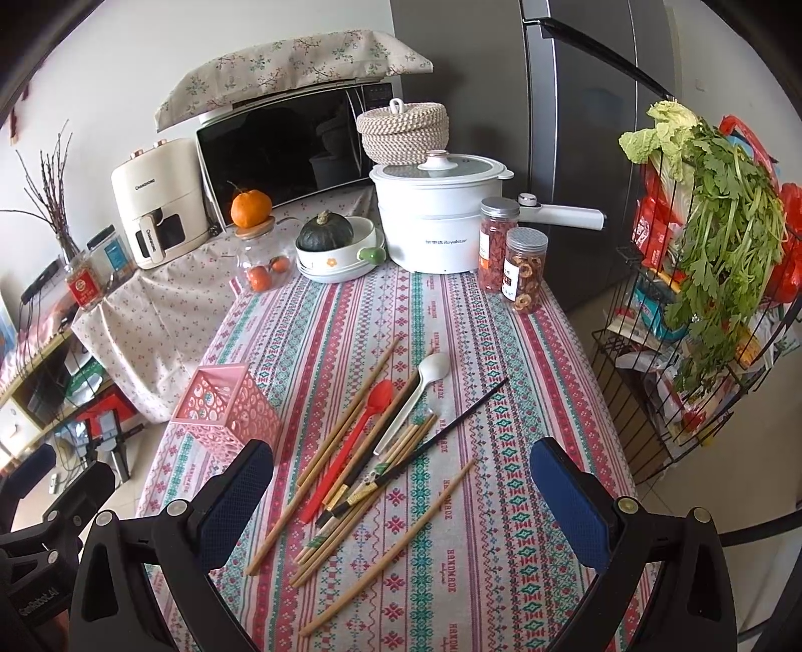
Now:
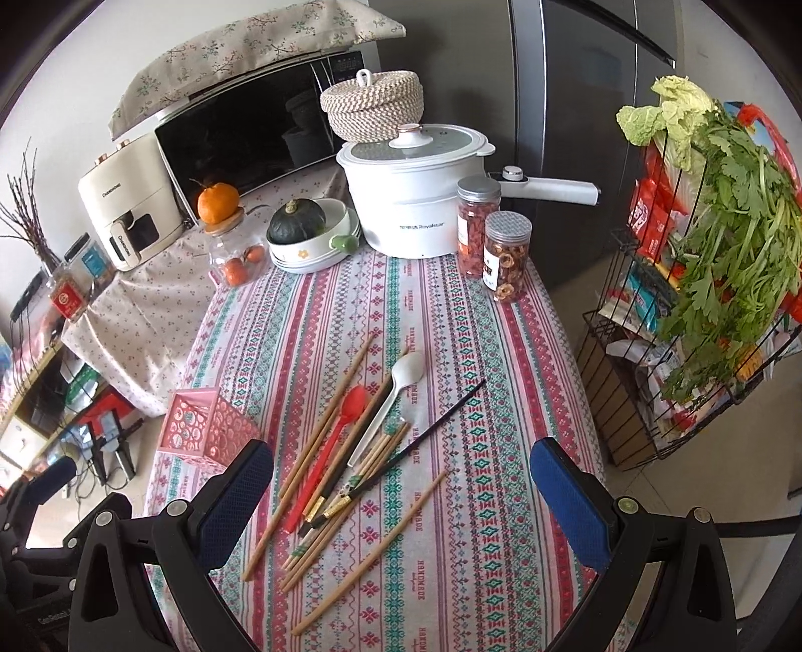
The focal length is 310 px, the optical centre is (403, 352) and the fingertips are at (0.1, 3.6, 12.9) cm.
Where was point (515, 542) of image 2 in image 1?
[548, 527]
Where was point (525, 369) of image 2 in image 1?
[544, 369]
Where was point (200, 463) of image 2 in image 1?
[216, 441]
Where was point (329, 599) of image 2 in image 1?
[346, 595]
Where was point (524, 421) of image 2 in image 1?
[547, 413]
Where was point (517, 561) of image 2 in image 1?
[551, 547]
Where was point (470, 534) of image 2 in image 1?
[502, 521]
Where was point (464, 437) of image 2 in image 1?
[491, 428]
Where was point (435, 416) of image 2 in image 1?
[462, 408]
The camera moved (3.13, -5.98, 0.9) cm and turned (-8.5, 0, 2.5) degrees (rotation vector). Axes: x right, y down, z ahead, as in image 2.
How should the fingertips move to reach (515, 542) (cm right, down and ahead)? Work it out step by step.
Same point in image 1: (548, 527)
Lens distortion: too large to triangulate
Depth by eye ~ 23.2 cm
Right of the camera ~ 10.3 cm
Down from the camera ~ 17.5 cm
From the fingertips = (right, down, depth) - fingertips = (10.3, 17.5, 23.2) - (0.1, 3.6, 12.9) = (10.2, 13.9, 10.3) cm
Would closing now pinch that exact spot? no
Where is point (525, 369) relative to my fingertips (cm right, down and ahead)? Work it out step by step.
Same point in image 1: (544, 369)
Lens distortion: small
With the camera's turn undone = (544, 369) rotated by (8.5, 0, -2.5) degrees = (544, 317)
Disparity in y = 317 - 369 = -52 px
Pixels from centre = 317 - 352 = -35 px
Depth = (focal length * move down - pixels from centre * move ahead) / disparity = (310 * (-5.98) - (-35) * 0.9) / (-52) = (-1853.8 - (-31.5)) / (-52) = -1822.3 / (-52) = 35.0 cm
Right of the camera ~ 14.6 cm
Down from the camera ~ 2.0 cm
From the fingertips = (right, down, depth) - fingertips = (14.6, 2.0, 35.0) - (0.1, 3.6, 12.9) = (14.5, -1.6, 22.1) cm
Would closing now pinch that exact spot? no
